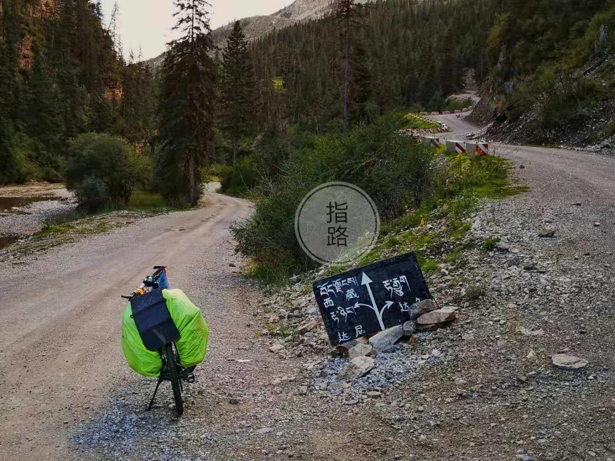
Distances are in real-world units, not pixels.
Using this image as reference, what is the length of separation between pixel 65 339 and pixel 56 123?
74251 millimetres

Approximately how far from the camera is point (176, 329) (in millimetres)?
5344

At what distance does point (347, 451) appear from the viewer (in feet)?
15.3

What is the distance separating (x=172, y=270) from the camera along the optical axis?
1431 centimetres

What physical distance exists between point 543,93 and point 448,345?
86.7 feet

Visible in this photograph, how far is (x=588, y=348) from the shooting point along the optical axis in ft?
18.2

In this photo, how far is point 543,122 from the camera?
90.9 ft

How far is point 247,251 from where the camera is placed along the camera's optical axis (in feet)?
46.2

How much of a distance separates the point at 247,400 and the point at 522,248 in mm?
5662

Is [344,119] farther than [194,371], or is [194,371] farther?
[344,119]

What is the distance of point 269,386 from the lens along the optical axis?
647 cm

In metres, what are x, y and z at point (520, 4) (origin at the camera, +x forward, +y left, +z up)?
(47.47, -20.38, 21.65)

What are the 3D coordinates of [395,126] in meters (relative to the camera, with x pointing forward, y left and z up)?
(15.52, -2.76, 3.25)

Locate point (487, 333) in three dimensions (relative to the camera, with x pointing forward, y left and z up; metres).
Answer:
(6.40, -2.32, -1.33)

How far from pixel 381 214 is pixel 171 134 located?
24.8m

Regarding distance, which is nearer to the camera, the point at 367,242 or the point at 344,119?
the point at 367,242

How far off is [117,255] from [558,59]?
34564mm

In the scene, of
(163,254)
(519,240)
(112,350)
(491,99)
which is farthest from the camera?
(491,99)

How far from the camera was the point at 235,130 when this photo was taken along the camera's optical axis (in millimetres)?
60625

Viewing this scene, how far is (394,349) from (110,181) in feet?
108

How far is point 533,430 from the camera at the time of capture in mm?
4445

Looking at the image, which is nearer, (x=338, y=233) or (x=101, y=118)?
(x=338, y=233)

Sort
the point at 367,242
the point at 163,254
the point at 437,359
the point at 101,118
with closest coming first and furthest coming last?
the point at 437,359 → the point at 367,242 → the point at 163,254 → the point at 101,118
